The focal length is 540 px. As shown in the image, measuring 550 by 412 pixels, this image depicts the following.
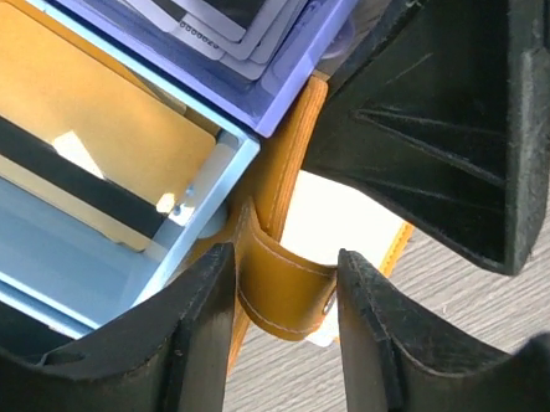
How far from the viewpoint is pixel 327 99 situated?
14.1cm

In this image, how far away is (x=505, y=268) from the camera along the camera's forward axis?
116mm

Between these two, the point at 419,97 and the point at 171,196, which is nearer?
the point at 419,97

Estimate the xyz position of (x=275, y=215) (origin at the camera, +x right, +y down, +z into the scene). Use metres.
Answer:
(0.000, 0.002, 0.144)

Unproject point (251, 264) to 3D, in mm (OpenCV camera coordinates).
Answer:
(-6, 16, 143)

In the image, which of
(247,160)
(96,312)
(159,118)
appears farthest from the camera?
(159,118)

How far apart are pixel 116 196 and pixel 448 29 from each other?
0.469 ft

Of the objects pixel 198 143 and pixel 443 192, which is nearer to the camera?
pixel 443 192

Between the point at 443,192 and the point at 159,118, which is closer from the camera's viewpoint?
the point at 443,192

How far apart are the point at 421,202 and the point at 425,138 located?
0.020 metres

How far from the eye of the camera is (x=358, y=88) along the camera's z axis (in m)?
0.133

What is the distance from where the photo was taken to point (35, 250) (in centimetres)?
18.0

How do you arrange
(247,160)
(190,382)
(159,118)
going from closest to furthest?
(190,382) → (247,160) → (159,118)

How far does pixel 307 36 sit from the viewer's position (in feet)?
0.509

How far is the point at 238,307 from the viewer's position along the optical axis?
147 millimetres

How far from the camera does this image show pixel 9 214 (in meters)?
0.188

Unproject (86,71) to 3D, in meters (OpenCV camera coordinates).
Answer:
(-0.067, -0.048, 0.191)

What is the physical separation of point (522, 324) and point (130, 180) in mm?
194

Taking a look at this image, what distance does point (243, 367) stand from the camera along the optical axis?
0.251m

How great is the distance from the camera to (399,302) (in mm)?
99

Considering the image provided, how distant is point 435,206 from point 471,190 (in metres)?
0.011
